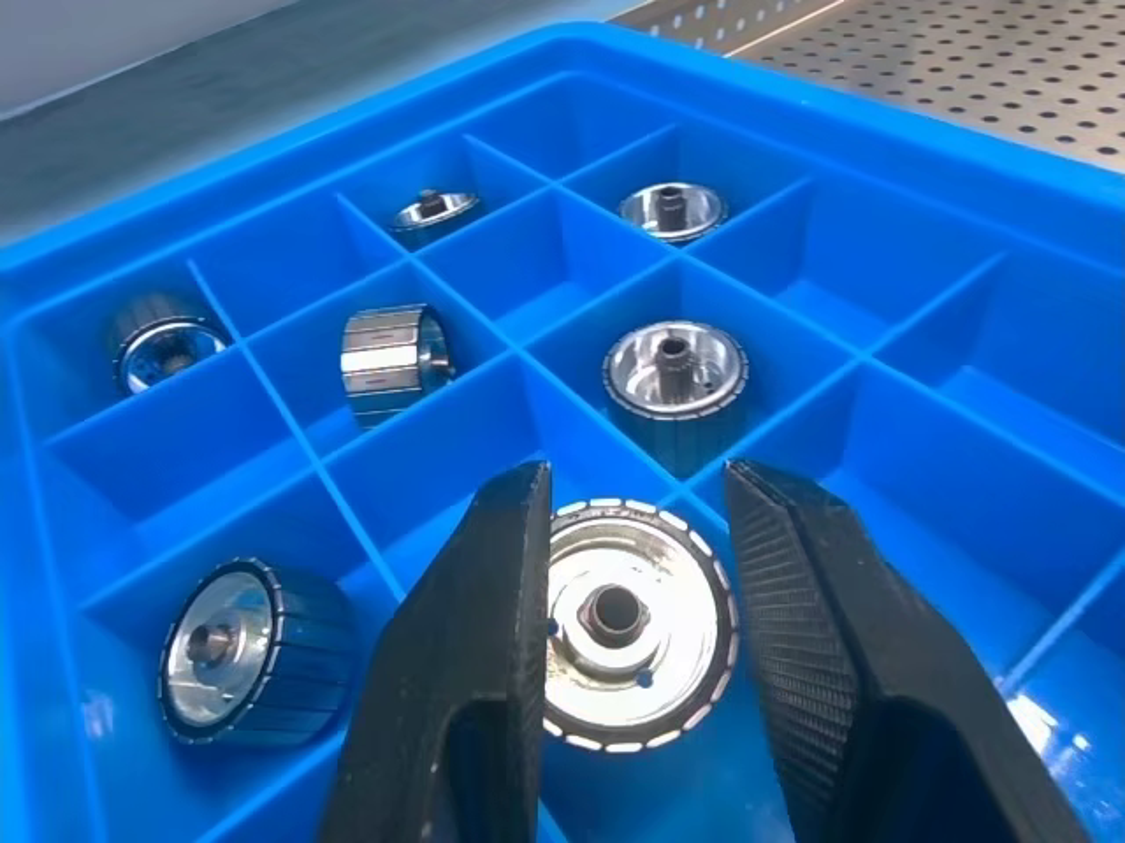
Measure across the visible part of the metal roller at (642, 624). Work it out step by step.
True span: about 3.7 cm
Opposite edges: (639, 751), (646, 504)
Apparent span = sqrt((646 - 639)^2 + (751 - 504)^2) = 247 px
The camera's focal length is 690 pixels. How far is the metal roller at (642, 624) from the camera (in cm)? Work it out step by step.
Depth = focal length * true span / apparent span = 690 * 3.7 / 247 = 10.3 cm
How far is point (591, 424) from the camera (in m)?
0.148
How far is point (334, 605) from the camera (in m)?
0.144
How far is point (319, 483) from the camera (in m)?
0.149
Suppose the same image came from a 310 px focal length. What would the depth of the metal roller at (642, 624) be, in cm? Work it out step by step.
Depth = focal length * true span / apparent span = 310 * 3.7 / 247 = 4.6 cm
